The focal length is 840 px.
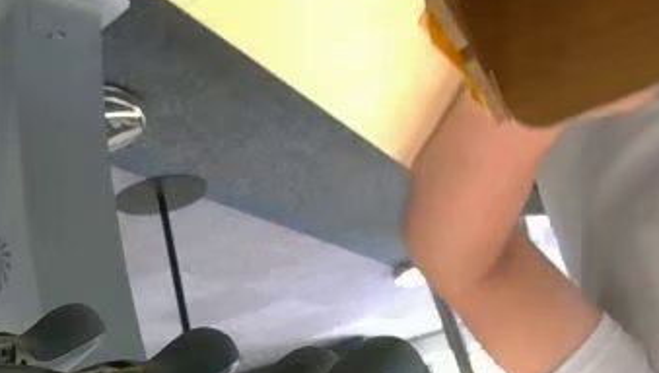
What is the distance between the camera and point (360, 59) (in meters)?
0.484

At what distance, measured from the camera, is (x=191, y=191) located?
8.542 feet

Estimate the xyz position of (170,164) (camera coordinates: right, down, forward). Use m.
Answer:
(-0.467, -0.065, 2.401)

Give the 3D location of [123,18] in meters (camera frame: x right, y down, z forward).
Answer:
(-0.426, -0.349, 1.683)

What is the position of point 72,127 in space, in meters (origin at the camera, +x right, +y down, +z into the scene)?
(-0.457, -0.106, 1.439)

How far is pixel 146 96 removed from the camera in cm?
200.2

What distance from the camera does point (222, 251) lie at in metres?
3.249

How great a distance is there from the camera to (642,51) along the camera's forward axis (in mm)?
248

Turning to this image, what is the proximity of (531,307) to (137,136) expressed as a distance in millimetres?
1658

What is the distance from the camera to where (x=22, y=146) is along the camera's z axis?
1317 mm

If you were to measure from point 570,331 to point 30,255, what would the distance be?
869 millimetres

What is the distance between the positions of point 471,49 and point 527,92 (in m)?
0.024

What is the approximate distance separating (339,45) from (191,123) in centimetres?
177.8

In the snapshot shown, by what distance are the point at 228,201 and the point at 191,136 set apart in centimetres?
53.7

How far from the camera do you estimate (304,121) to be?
239.1 centimetres

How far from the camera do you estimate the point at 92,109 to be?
4.919 ft

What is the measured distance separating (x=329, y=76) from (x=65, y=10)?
3.878ft

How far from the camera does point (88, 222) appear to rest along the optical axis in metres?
1.387
